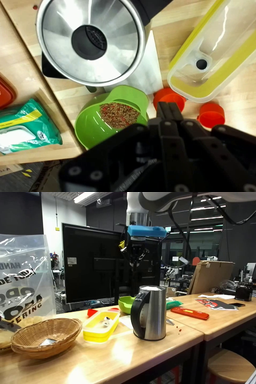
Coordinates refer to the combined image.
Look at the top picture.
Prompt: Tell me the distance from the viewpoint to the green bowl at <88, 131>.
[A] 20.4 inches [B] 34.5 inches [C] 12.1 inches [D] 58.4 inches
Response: [A]

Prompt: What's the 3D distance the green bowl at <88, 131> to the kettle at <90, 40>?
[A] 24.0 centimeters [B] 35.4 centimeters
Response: [B]

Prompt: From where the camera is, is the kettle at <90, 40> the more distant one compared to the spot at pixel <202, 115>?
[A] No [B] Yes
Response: [A]

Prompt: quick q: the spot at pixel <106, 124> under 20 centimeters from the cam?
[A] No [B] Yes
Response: [A]

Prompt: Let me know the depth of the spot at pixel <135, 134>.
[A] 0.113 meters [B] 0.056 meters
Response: [A]

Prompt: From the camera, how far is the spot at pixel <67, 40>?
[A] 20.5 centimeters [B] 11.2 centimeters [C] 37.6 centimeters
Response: [A]

